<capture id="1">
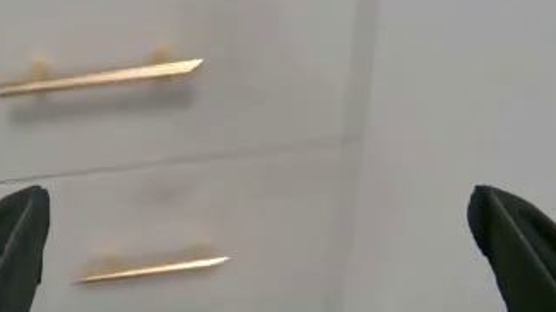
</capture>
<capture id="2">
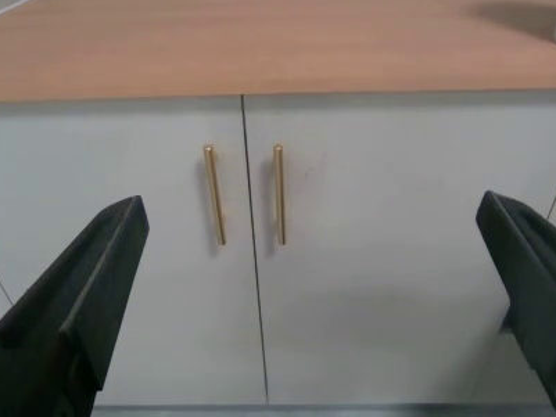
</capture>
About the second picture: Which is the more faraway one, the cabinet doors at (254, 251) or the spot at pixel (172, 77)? the cabinet doors at (254, 251)
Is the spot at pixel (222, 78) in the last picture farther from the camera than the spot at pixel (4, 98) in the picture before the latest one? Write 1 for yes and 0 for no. 1
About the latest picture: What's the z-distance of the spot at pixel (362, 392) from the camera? 884 millimetres
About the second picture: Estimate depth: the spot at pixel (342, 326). 748 millimetres
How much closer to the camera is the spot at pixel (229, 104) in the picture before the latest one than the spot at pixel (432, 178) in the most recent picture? 108 millimetres
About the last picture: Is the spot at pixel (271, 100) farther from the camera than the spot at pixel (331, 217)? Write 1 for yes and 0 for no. 0
